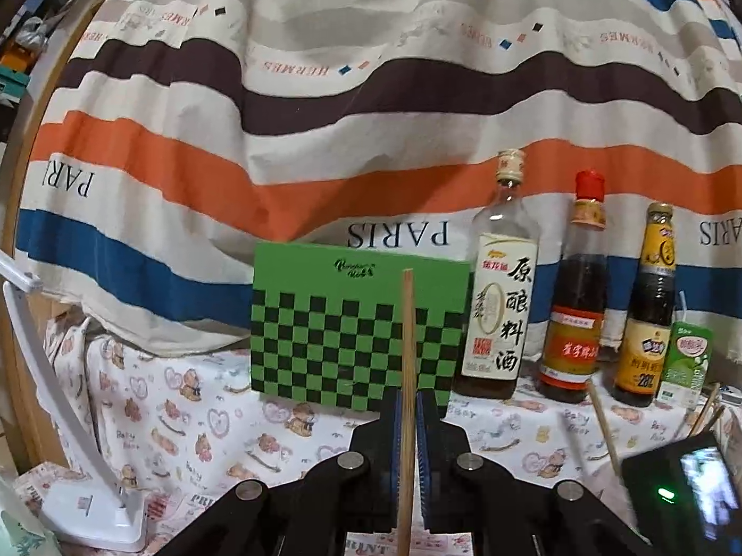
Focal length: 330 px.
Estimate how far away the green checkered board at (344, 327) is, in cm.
27.3
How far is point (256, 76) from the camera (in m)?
0.303
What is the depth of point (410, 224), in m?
0.393
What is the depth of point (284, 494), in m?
0.064
